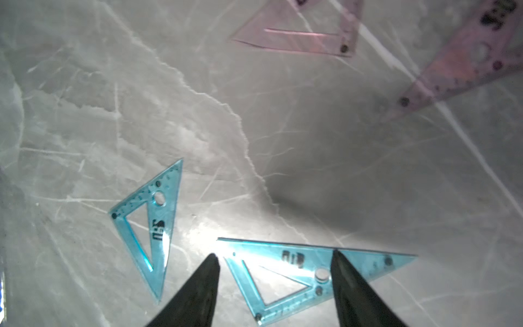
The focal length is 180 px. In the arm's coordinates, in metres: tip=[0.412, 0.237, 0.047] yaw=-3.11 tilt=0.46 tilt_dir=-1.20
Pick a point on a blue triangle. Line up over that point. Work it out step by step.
Blue triangle: pixel (164, 184)
Going straight down, the gripper lands at: (278, 236)
Error right in the picture ≈ -0.086 m
Error up in the picture ≈ 0.031 m
Picture right, in the arm's axes = (cos(yaw), sin(yaw)) = (cos(-3.11), sin(-3.11)) = (-1.000, -0.032)
Picture up, in the arm's axes = (-sin(yaw), cos(yaw)) = (0.032, -1.000)
Move = error right * picture right + error up * picture up = -0.086 * (-1.000, -0.032) + 0.031 * (0.032, -1.000) = (0.087, -0.028) m
Target = tip + move = (0.412, 0.237) + (0.087, -0.028) = (0.499, 0.209) m
Distance to move = sqrt(0.087^2 + (-0.028)^2) = 0.091 m
Lined up already (within 0.02 m)? 0.091 >= 0.02, so no
